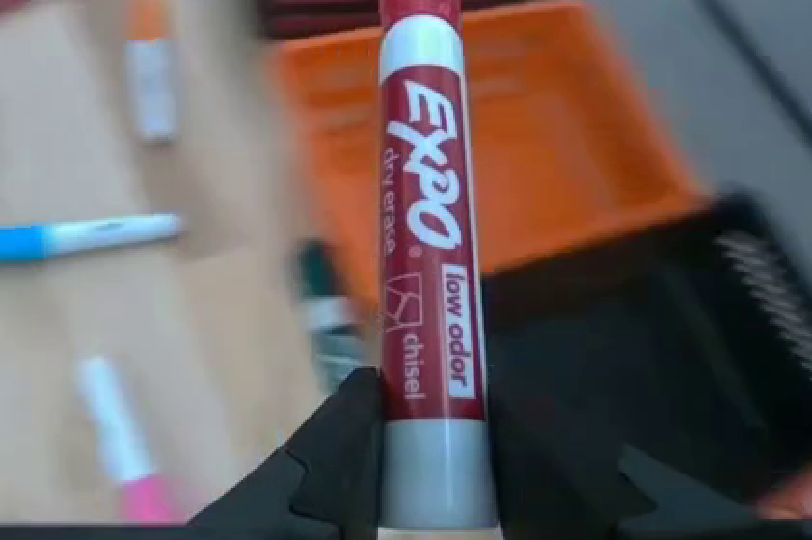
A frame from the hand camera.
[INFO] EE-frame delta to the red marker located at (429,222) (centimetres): 0.1 left, 2.8 up, 0.5 forward
